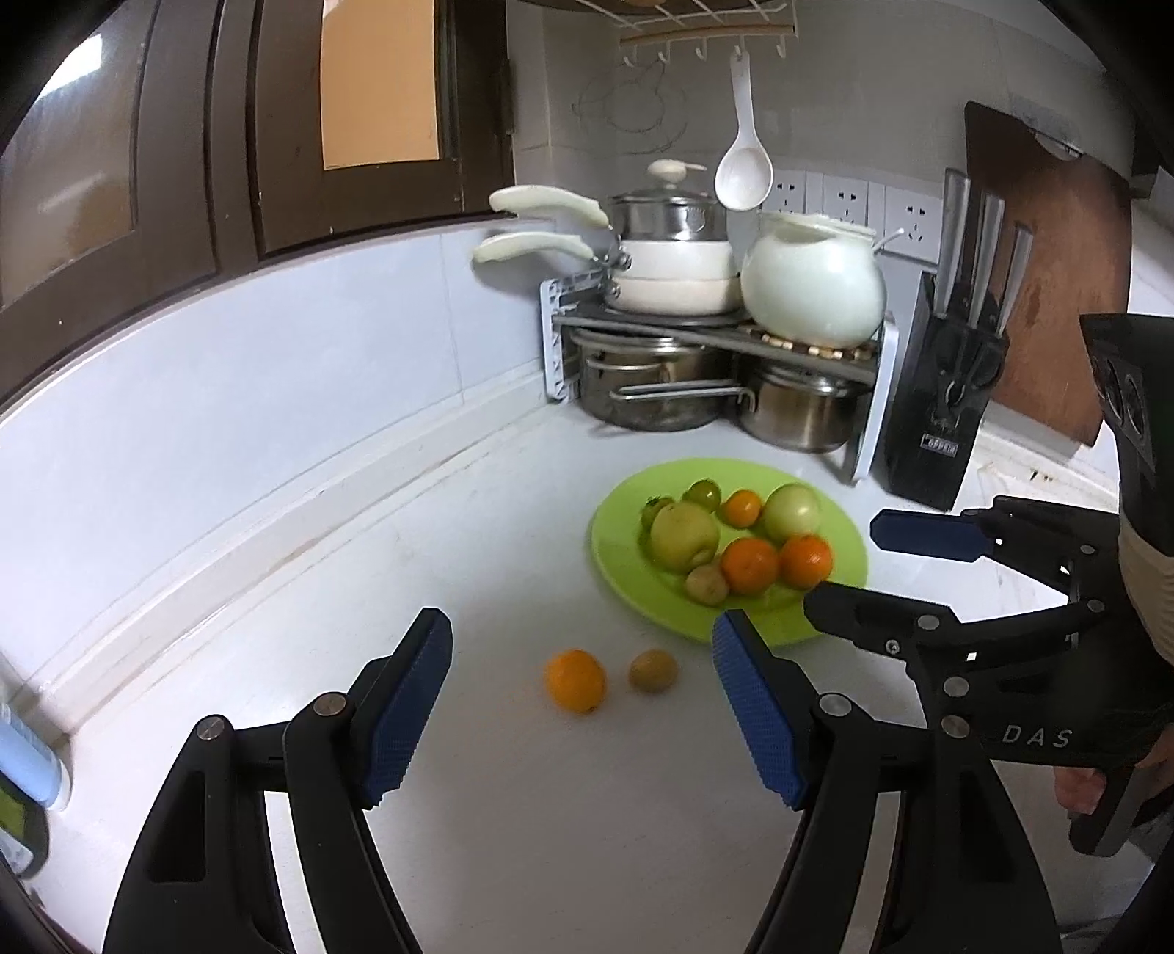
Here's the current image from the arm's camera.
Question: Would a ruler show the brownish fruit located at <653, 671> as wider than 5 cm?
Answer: no

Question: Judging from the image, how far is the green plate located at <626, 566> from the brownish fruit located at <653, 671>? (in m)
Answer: 0.092 m

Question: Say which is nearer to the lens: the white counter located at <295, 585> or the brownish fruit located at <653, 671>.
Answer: the brownish fruit

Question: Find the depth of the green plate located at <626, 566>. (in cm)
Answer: 31.5 cm

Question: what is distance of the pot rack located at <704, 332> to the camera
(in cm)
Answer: 42.5 cm

